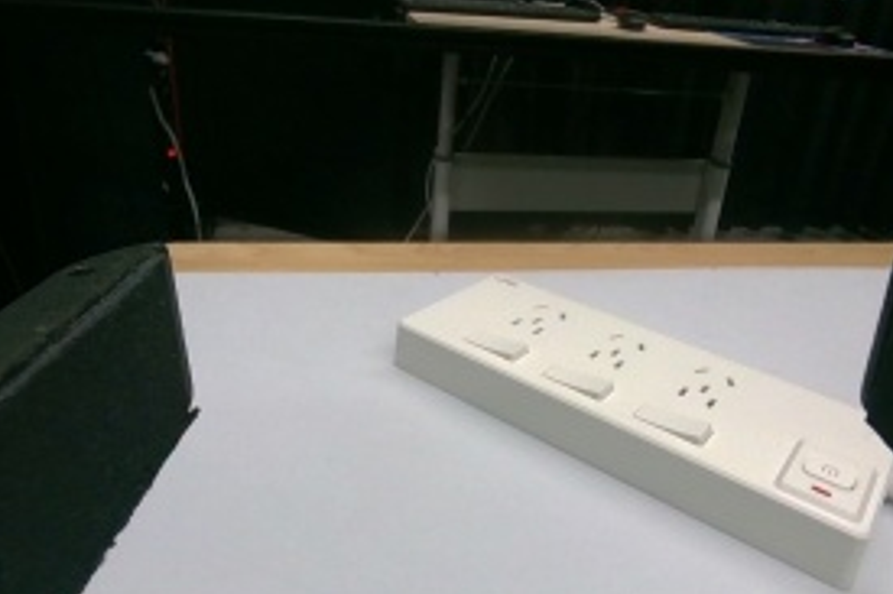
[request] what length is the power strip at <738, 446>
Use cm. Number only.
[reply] 21.1
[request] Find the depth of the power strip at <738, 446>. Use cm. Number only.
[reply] 27.5
